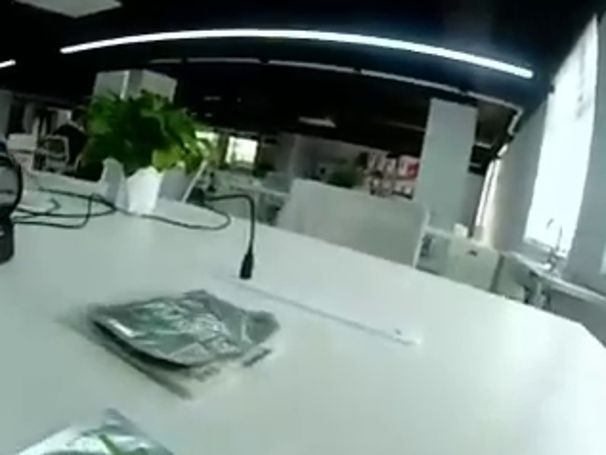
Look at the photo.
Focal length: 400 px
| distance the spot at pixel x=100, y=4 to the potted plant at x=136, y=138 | 3.645 metres |
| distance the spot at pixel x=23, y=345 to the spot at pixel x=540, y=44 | 4.155 metres |
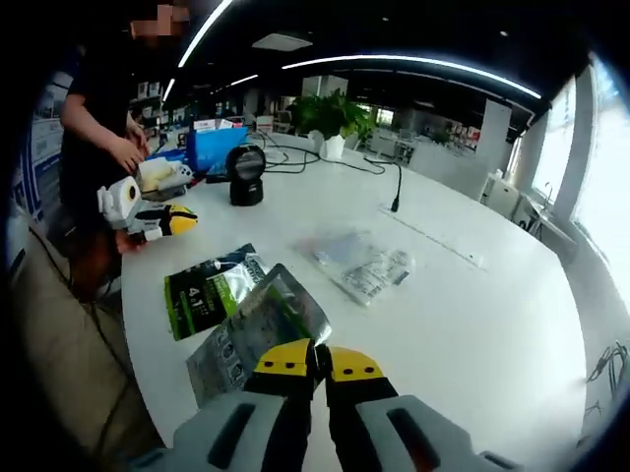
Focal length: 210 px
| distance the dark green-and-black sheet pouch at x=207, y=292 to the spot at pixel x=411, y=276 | 0.307 metres |
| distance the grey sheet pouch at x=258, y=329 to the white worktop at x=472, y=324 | 0.295 metres |
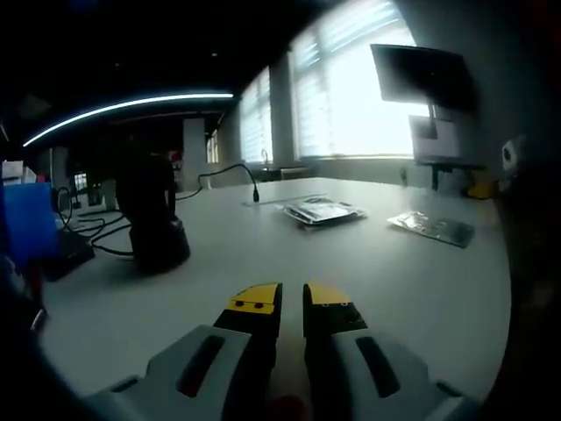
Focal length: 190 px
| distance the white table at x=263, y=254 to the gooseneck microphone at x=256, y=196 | 0.340 metres |
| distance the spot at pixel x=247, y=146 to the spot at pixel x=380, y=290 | 3.977 metres |
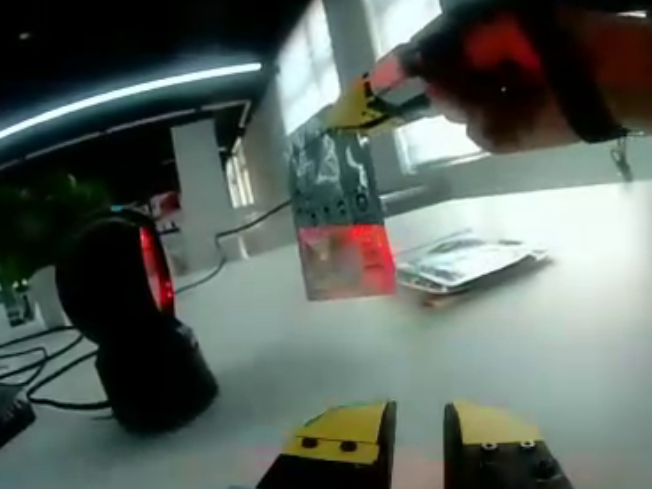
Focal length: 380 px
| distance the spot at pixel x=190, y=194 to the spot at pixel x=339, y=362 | 5.216 metres |
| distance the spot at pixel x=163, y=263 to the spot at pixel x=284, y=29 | 4.096 metres |
